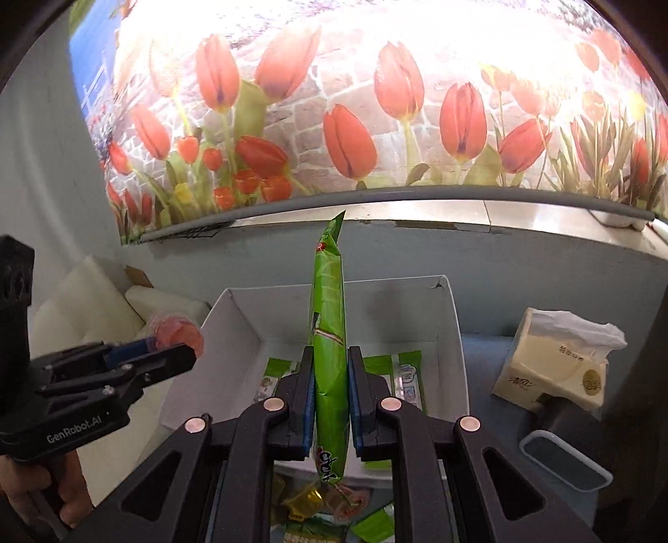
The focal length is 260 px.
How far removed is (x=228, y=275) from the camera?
2.017 ft

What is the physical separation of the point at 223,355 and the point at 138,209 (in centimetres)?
47.2

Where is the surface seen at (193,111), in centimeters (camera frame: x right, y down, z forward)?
(-21.5, -28.0, 29.1)

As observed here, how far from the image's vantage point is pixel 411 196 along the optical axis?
303 millimetres

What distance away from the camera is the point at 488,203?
1.120 feet

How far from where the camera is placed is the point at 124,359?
0.132 metres

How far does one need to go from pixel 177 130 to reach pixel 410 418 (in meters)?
0.492

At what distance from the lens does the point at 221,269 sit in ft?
2.013

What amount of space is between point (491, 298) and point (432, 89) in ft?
1.067

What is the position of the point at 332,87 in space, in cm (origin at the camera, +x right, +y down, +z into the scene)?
(0.4, -23.8, 23.5)

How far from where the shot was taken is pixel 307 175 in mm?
332

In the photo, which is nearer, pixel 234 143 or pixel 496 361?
pixel 496 361

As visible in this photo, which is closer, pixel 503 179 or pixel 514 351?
pixel 514 351

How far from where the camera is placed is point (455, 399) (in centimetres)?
18.4

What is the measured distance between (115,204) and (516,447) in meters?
0.979

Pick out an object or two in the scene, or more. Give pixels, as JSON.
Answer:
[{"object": "cream-yellow tissue box", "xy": [555, 363]}]

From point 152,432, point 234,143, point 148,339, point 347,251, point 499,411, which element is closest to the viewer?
point 148,339

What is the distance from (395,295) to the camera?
0.290 m
